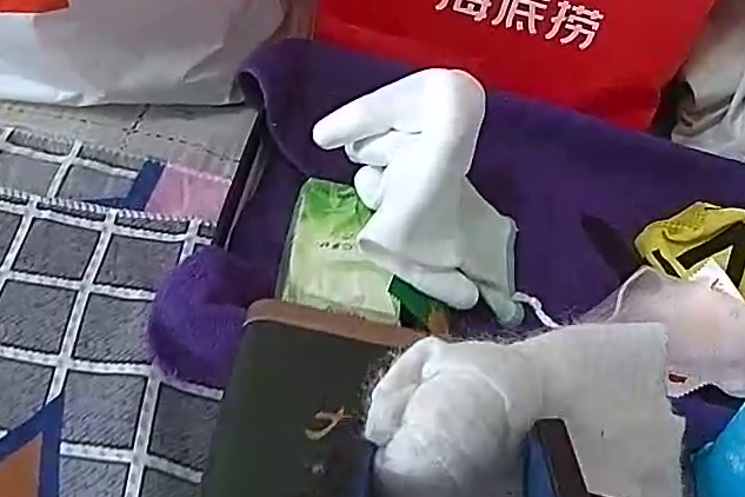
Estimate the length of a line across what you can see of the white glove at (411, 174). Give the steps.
Actual size ≈ 10.1 cm
Edges: (391, 82), (440, 301)
Apparent size = √((440 - 391)² + (301 - 82)²) = 224 px
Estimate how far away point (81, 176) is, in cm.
33.6
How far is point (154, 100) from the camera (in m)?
0.368
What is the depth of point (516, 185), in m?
0.428
